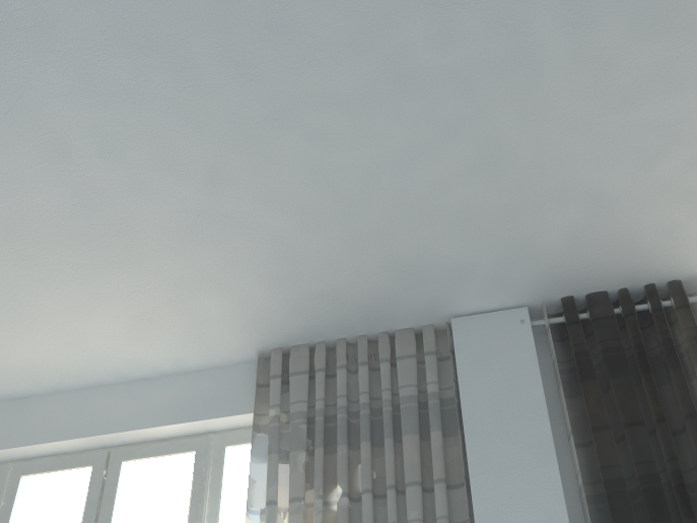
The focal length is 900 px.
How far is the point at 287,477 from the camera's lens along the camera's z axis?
407 centimetres

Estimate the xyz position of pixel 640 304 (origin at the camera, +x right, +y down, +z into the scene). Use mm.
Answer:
(1413, 206, 4289)

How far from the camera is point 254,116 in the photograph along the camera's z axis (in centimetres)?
348

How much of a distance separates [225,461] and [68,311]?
3.38 feet

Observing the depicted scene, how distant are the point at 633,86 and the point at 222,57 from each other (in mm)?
1543

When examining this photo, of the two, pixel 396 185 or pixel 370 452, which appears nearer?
pixel 396 185

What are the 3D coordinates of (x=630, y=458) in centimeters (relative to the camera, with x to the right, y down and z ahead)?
(119, 83, 373)

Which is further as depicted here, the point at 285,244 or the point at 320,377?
the point at 320,377

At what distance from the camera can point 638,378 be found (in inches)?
157

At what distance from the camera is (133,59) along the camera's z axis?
3.29 m

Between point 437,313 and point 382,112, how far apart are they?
4.07 ft

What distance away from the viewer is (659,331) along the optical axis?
403 centimetres

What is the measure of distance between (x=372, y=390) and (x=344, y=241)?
2.56 ft

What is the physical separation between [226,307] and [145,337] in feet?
1.55

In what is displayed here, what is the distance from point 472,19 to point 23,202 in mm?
1978

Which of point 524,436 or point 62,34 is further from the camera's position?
point 524,436

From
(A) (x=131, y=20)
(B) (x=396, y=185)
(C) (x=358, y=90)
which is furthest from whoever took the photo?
(B) (x=396, y=185)

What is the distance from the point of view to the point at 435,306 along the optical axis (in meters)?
4.31

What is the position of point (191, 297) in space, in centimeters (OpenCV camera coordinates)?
(-73, 17, 423)

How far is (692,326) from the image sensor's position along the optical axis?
4.00m

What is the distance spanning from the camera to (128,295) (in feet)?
13.8

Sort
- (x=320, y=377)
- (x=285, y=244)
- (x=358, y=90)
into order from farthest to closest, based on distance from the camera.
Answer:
1. (x=320, y=377)
2. (x=285, y=244)
3. (x=358, y=90)

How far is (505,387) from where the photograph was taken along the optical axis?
4016 millimetres
